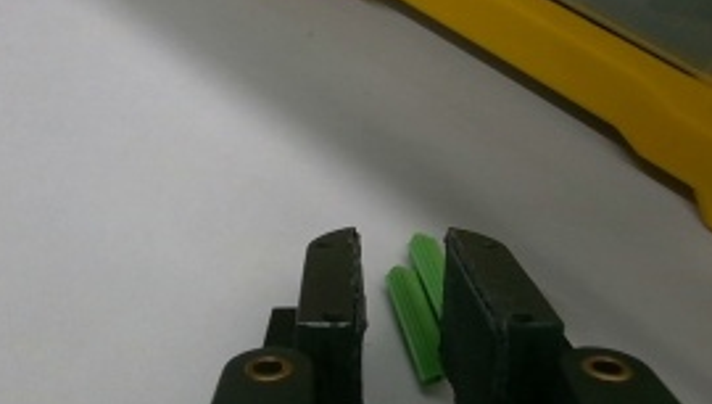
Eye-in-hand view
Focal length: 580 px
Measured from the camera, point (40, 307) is 4 inches away.
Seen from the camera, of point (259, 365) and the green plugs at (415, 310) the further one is the green plugs at (415, 310).
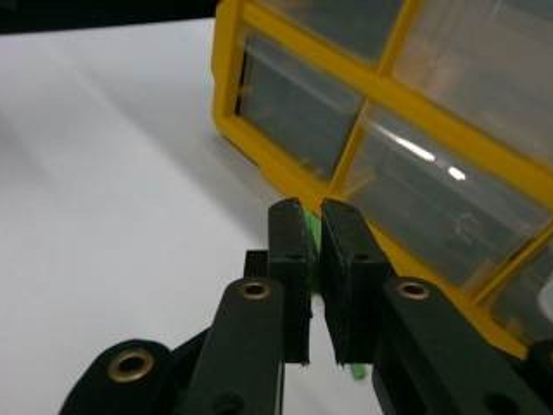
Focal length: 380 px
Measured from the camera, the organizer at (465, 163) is 8 inches away.
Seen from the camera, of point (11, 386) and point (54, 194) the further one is point (54, 194).
